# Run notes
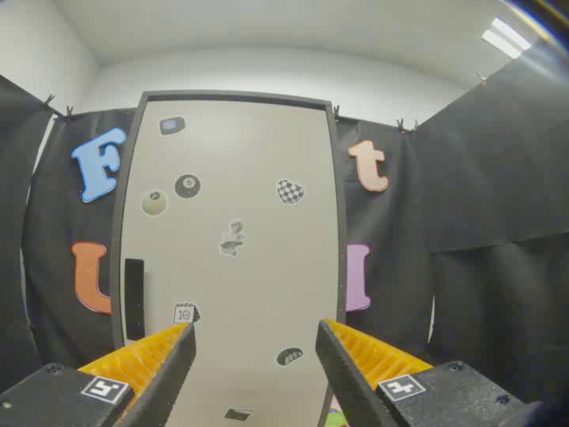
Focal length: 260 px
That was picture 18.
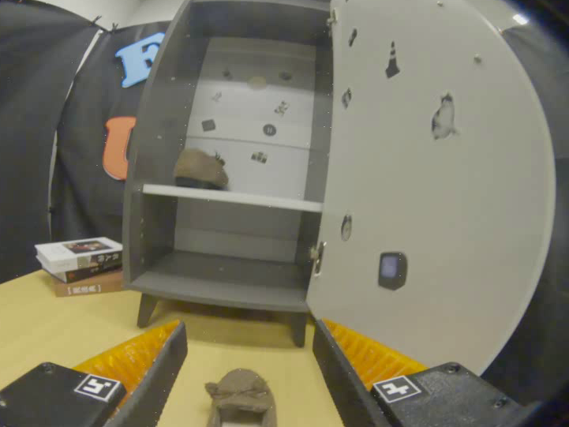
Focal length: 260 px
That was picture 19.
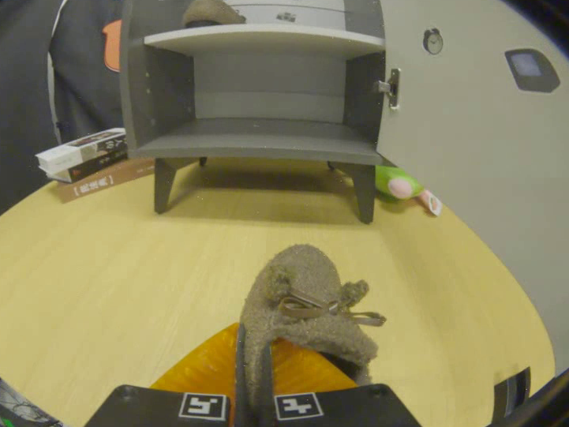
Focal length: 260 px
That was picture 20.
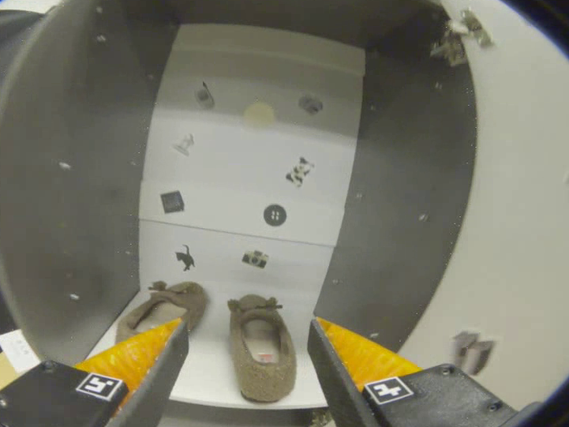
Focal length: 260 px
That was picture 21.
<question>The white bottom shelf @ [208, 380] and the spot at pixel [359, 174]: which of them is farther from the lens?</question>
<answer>The spot at pixel [359, 174]</answer>
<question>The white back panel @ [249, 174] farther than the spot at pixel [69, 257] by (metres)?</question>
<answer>0.223 m</answer>
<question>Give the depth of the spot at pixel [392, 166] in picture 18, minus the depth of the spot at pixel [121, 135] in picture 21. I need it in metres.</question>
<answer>0.946 m</answer>
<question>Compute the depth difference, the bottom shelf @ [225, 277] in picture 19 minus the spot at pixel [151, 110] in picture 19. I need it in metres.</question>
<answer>0.096 m</answer>
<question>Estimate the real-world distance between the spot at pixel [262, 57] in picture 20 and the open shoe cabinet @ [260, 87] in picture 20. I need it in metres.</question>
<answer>0.078 m</answer>
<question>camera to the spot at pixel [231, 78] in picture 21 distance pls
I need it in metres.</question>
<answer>0.388 m</answer>
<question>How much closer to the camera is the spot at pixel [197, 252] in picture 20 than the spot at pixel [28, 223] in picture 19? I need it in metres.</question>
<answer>0.344 m</answer>
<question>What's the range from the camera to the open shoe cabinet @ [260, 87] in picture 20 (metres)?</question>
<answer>0.480 m</answer>
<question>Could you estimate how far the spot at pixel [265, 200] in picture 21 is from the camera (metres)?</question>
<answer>0.429 m</answer>
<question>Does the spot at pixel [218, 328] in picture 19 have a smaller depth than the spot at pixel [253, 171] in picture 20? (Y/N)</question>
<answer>Y</answer>
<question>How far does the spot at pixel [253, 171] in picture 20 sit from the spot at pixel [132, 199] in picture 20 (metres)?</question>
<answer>0.263 m</answer>
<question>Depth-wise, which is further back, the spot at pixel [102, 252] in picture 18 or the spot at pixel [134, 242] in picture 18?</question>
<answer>The spot at pixel [102, 252] in picture 18</answer>
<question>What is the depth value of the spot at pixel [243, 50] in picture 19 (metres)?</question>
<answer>0.681 m</answer>
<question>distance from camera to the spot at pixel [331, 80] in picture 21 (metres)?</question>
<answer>0.413 m</answer>
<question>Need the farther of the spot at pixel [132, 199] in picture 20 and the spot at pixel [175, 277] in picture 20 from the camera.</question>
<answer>The spot at pixel [132, 199] in picture 20</answer>
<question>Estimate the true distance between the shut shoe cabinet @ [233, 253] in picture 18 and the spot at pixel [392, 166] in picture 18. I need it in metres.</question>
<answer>1.114 m</answer>
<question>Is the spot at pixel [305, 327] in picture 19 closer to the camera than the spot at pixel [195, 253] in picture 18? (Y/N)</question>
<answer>N</answer>
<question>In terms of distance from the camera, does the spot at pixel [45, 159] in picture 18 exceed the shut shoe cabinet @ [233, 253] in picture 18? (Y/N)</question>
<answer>Y</answer>
